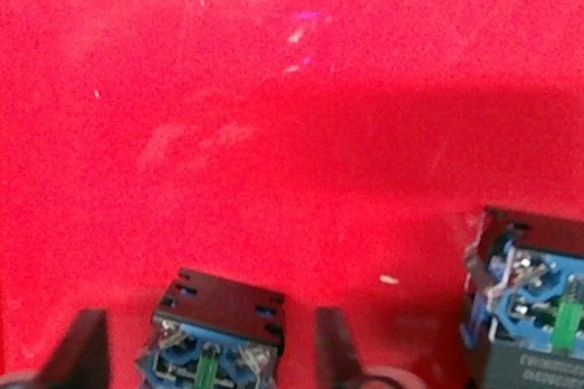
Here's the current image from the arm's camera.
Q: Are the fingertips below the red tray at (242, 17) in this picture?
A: yes
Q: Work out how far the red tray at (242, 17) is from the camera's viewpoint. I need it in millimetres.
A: ~156 mm
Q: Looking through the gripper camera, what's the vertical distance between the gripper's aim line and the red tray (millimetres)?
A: up 93 mm
